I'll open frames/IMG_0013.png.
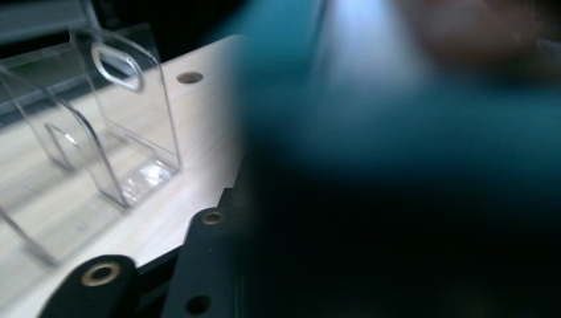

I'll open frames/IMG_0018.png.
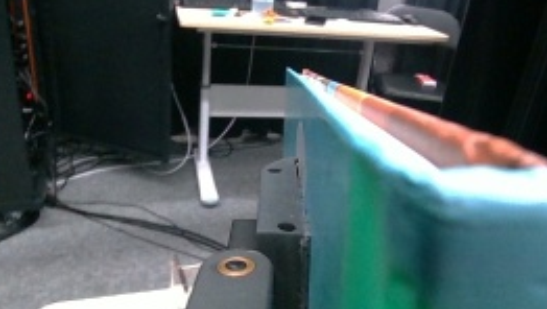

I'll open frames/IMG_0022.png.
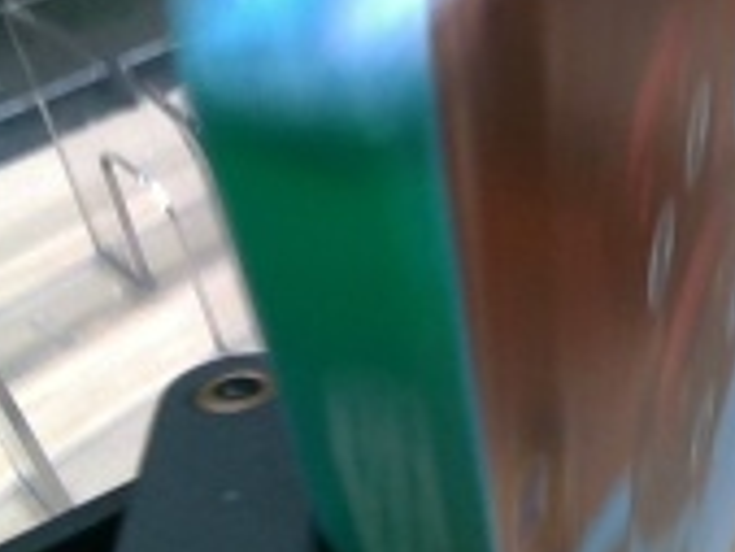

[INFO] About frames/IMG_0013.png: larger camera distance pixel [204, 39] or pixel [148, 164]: pixel [204, 39]
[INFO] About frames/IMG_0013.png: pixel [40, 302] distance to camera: 23.7 cm
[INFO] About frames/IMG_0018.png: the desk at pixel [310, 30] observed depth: 167.5 cm
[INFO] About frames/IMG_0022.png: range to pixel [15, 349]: 42.4 cm
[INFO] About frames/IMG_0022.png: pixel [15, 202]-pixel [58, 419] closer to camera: pixel [58, 419]
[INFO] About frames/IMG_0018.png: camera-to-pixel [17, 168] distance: 151.8 cm
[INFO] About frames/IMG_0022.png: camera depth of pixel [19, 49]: 37.5 cm
